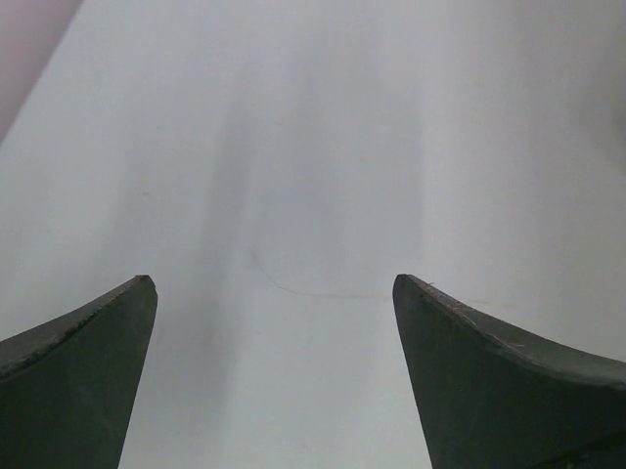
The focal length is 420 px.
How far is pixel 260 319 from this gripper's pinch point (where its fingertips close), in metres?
0.12

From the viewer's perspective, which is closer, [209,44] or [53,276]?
[53,276]

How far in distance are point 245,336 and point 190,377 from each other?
40mm

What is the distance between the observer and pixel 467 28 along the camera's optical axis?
0.37 m

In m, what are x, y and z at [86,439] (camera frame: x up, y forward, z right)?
(-0.048, 0.092, -0.053)

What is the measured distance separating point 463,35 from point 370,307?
0.26m

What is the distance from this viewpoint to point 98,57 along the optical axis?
1.225ft

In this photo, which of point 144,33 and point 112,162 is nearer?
point 112,162

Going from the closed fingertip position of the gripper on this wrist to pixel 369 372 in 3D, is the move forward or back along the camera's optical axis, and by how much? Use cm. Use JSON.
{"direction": "forward", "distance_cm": 9.4}

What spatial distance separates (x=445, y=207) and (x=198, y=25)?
11.16 inches

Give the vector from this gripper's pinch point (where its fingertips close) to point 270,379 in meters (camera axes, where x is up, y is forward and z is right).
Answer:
(-0.066, 0.092, -0.009)

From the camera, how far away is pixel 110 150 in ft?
1.06

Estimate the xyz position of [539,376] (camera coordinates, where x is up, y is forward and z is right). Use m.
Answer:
(-0.023, 0.071, 0.036)

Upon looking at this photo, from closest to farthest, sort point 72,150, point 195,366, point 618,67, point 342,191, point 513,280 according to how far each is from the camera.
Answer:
1. point 195,366
2. point 513,280
3. point 342,191
4. point 72,150
5. point 618,67

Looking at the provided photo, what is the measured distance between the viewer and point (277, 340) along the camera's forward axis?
0.824 feet

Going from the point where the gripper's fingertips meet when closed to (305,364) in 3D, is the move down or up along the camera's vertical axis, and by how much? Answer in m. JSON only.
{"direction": "down", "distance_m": 0.058}

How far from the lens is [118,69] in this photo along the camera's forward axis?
365 mm

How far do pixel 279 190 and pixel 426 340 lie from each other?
0.20 metres

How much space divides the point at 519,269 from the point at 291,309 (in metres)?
0.14

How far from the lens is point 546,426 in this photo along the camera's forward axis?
2.70 inches

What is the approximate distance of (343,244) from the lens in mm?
280

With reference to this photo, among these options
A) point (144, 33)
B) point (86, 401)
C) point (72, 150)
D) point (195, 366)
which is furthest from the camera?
point (144, 33)

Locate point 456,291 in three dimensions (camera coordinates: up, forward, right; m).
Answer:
(-0.035, 0.264, 0.087)

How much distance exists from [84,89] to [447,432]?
386 mm

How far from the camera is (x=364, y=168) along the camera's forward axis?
308 mm

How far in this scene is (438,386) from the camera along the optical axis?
4.38 inches

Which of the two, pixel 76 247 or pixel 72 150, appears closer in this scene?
pixel 76 247
